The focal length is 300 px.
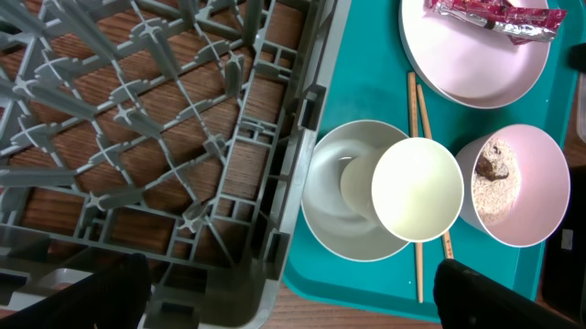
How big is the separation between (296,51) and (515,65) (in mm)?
264

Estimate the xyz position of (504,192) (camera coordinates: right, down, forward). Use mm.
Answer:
(231, 30, 323)

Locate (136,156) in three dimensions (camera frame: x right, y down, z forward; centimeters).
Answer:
(-13.5, -0.8, 25.5)

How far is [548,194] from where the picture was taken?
31.0 centimetres

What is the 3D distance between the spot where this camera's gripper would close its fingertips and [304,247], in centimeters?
19.7

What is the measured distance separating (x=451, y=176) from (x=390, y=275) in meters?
0.135

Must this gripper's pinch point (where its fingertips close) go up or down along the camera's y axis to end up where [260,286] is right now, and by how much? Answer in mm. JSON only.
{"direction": "down", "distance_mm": 42}

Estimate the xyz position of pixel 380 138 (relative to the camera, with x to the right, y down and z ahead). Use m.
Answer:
(0.078, -0.024, 0.270)

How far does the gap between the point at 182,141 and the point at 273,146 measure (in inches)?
3.17

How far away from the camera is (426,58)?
0.315 meters

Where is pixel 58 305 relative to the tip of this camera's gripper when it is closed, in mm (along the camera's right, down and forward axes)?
(-48, -5, -34)

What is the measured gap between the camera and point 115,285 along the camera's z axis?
0.077 meters

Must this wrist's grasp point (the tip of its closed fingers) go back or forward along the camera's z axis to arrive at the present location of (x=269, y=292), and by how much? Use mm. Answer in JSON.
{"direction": "forward", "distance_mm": 85}

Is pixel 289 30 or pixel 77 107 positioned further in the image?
pixel 289 30

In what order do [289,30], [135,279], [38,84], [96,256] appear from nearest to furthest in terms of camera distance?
1. [135,279]
2. [38,84]
3. [96,256]
4. [289,30]

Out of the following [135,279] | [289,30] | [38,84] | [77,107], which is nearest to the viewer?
[135,279]

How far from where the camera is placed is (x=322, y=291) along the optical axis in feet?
0.926

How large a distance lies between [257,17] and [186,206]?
6.65 inches

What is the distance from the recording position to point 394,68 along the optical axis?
12.24 inches

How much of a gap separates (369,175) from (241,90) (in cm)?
13.8

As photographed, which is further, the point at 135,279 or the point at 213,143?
the point at 213,143

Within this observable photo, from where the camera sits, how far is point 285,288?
283 millimetres

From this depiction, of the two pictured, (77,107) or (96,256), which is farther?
(96,256)

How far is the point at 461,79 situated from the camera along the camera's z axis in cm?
32.5

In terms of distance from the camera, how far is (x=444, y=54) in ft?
1.053

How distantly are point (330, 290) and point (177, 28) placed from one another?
278mm

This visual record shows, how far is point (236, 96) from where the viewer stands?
0.257m
